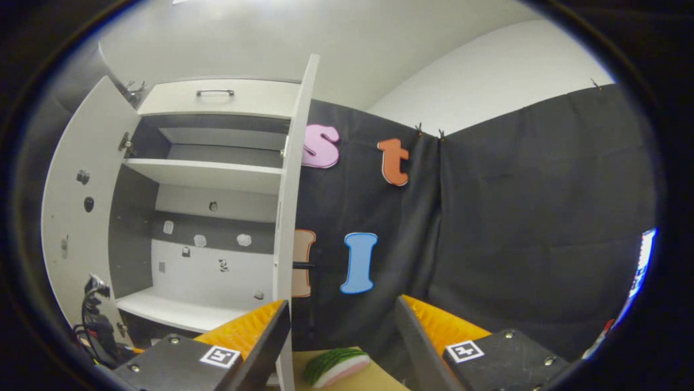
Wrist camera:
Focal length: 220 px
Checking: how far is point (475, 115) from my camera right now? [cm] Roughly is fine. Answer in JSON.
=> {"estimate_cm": 90}
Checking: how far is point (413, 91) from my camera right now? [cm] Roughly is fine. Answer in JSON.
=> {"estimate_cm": 139}
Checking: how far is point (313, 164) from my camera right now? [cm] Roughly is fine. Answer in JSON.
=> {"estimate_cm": 85}
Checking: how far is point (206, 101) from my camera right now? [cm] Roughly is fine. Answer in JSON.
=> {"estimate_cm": 43}
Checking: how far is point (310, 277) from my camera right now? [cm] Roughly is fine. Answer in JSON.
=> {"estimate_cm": 79}
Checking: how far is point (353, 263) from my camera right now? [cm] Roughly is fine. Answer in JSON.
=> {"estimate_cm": 86}
